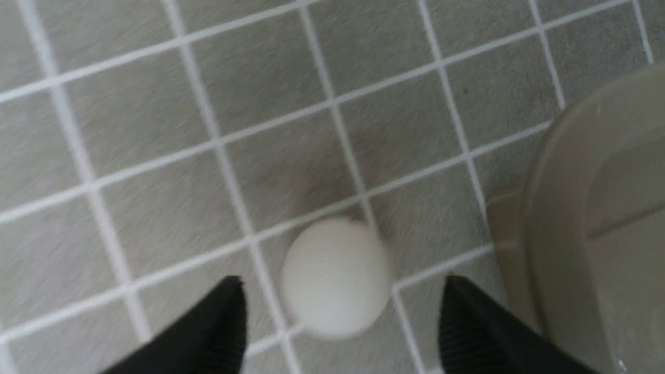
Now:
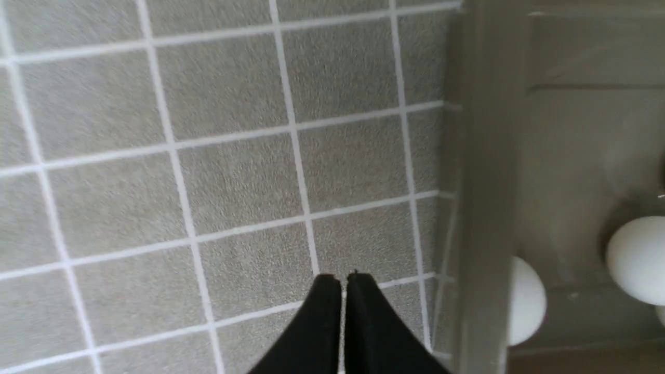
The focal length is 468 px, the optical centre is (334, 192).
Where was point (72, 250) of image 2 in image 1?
out of view
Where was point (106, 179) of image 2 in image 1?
out of view
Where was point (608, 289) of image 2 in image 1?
out of view
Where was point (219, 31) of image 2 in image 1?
[203, 252]
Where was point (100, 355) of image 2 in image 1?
out of view
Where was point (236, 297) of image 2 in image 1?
out of view
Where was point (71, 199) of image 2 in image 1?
out of view
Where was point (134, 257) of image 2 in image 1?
out of view
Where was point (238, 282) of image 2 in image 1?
out of view
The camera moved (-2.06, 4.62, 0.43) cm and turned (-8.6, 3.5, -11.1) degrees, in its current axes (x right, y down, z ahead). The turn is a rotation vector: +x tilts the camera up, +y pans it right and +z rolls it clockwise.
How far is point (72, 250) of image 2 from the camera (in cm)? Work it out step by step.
In image 1: out of view, so can't triangulate
Depth by eye ≈ 18.2 cm
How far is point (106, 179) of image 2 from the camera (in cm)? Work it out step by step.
In image 1: out of view, so can't triangulate
Depth by eye ≈ 18.1 cm
